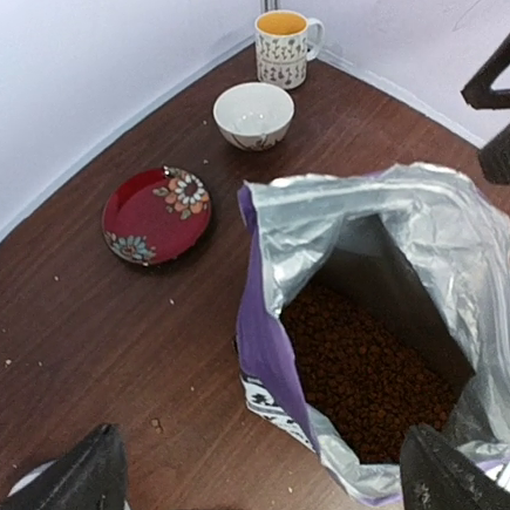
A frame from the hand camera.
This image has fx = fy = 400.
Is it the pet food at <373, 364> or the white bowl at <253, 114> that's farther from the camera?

the white bowl

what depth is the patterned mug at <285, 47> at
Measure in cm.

57.3 centimeters

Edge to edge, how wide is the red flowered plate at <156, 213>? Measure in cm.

15.6 centimeters

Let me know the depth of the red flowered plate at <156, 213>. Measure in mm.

540 millimeters

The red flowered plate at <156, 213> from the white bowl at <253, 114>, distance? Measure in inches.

8.6 inches

